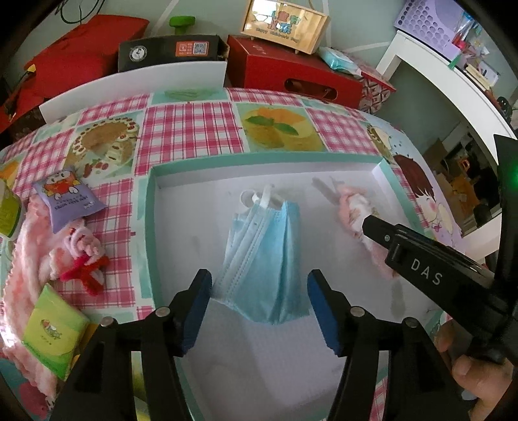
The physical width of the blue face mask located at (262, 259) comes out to 2.1 in.
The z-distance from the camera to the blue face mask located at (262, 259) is 5.1 in.
